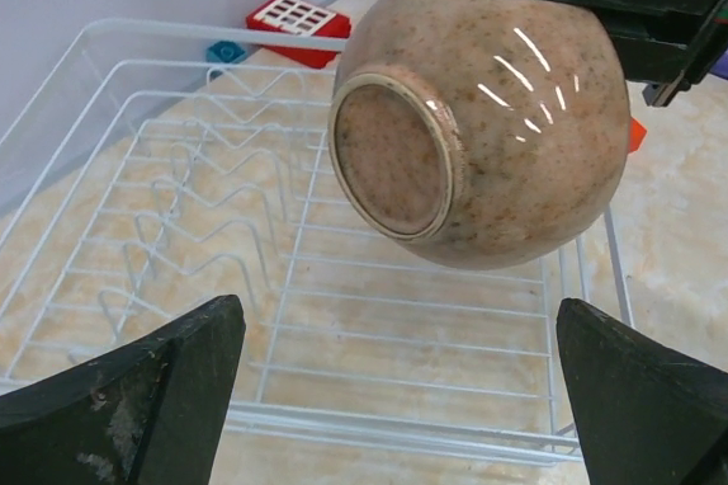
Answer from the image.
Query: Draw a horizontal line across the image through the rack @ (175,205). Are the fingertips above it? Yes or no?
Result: No.
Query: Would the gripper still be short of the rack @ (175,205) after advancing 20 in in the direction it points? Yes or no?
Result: No.
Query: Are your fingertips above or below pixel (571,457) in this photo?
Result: Above.
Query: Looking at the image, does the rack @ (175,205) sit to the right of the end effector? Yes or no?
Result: No.
